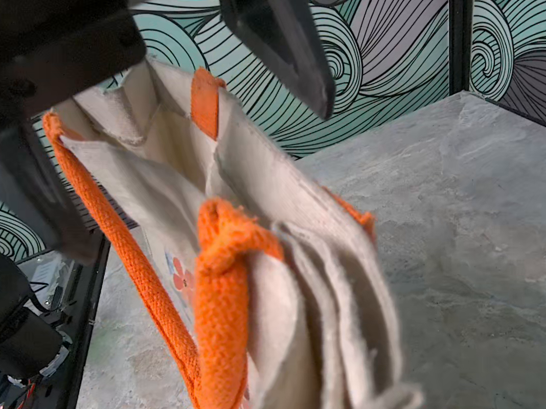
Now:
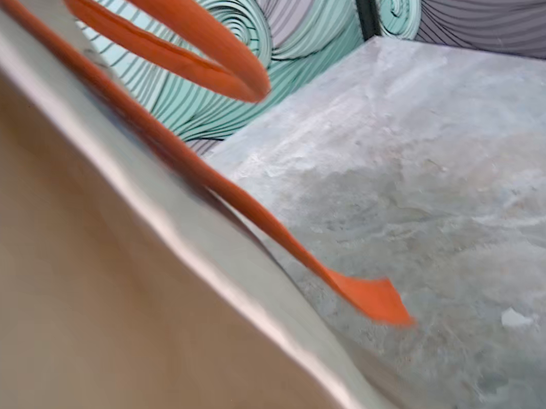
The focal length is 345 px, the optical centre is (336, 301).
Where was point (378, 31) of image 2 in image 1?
[466, 86]
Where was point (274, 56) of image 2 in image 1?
[361, 91]
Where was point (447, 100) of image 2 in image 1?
[516, 178]
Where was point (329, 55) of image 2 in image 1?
[413, 98]
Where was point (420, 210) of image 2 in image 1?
[464, 284]
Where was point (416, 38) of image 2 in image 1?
[502, 102]
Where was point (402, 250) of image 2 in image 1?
[437, 320]
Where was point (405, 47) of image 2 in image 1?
[488, 110]
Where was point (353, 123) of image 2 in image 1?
[419, 176]
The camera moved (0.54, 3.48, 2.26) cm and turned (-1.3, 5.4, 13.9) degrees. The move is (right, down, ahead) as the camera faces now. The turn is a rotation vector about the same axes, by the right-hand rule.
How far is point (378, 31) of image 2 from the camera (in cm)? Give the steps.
Match in image 1: (466, 86)
Lens distortion: small, but non-square pixels can throw off triangulation
Estimated depth ≈ 70.1 cm
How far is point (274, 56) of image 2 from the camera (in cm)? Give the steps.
Match in image 1: (361, 91)
Lens distortion: small, but non-square pixels can throw off triangulation
Estimated depth ≈ 65.1 cm
